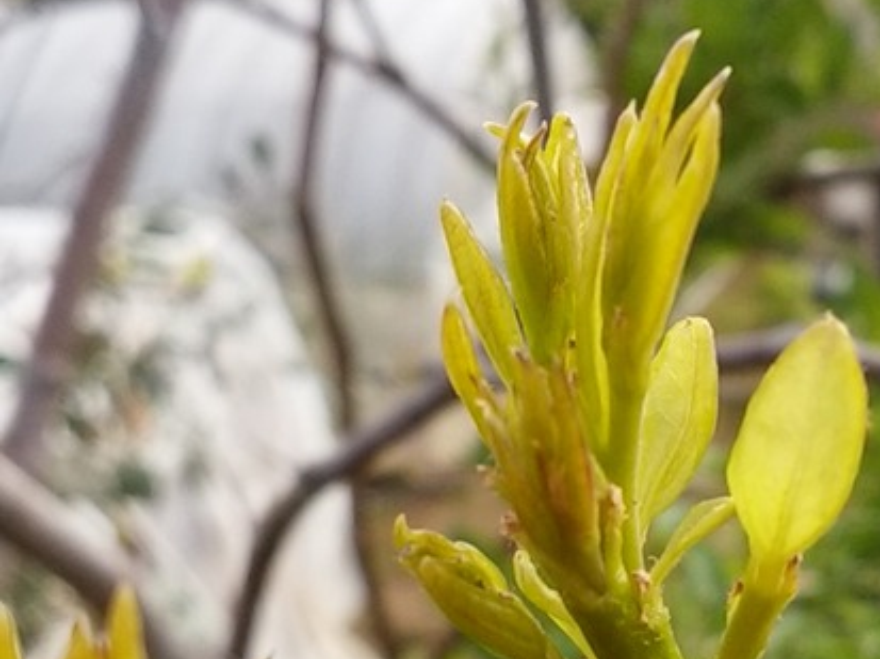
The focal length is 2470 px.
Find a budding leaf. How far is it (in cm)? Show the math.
Pixel: (800, 444)
Edges: (766, 566), (834, 320)
Size in the image = √((834 − 766)² + (566 − 320)²) = 255 px
Physical size ≈ 1.7 cm
Depth = focal length × physical size / size in the image = 2470 × 1.7 / 255 = 16.5 cm
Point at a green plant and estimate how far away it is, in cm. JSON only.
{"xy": [625, 434], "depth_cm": 17.3}
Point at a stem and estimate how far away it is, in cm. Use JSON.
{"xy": [744, 643], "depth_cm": 18.0}
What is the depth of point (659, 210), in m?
0.164
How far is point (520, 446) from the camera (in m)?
0.163
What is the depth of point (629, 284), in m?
0.166
